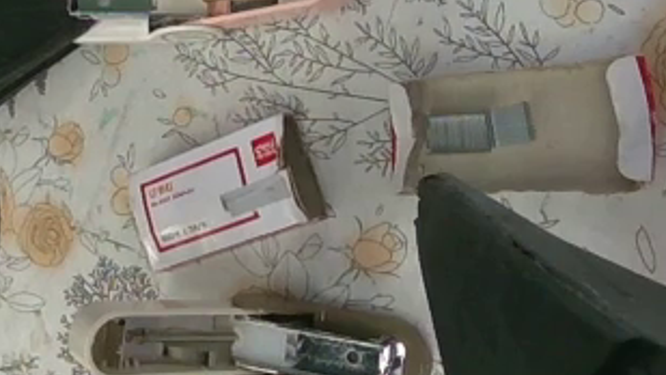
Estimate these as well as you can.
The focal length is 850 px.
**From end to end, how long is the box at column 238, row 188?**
I'd put the box at column 238, row 188 at 2.7 inches.

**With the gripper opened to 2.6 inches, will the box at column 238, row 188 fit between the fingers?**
yes

